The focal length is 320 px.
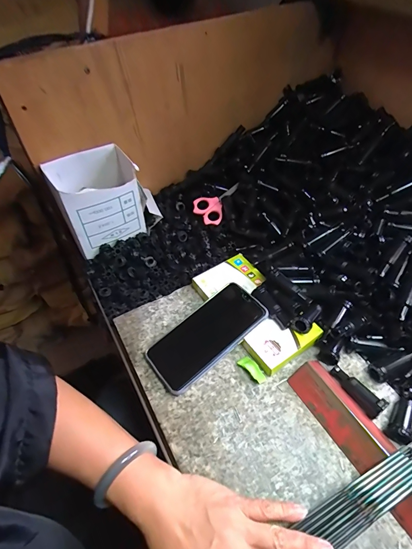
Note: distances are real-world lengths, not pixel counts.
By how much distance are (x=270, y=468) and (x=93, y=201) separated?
16.29 inches

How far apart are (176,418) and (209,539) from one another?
120 mm

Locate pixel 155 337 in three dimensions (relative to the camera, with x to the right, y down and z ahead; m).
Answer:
(-0.069, 0.087, 0.436)

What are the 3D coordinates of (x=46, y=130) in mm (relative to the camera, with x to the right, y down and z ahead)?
(-238, -215, 475)

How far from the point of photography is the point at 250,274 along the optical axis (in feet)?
1.60

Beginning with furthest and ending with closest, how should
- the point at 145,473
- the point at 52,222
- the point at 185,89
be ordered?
the point at 52,222
the point at 185,89
the point at 145,473

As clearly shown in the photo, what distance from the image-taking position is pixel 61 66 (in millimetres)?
414

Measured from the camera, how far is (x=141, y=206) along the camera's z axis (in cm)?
53.3

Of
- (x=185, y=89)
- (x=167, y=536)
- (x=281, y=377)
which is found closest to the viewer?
(x=167, y=536)

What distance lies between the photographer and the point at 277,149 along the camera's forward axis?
0.61 metres

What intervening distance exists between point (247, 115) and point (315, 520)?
642mm

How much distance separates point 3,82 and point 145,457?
1.510 feet

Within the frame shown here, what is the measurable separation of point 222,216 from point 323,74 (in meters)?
0.38

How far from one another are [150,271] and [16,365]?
9.91 inches

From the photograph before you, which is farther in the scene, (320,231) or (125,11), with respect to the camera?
(125,11)

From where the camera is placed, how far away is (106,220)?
50.5 cm

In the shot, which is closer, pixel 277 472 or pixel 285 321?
pixel 277 472

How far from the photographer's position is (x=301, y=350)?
0.40 m

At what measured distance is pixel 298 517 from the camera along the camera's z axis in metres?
0.29

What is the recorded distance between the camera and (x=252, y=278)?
482 mm

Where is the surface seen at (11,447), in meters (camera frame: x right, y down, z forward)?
(-0.177, 0.158, 0.289)

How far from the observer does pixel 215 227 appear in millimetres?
569
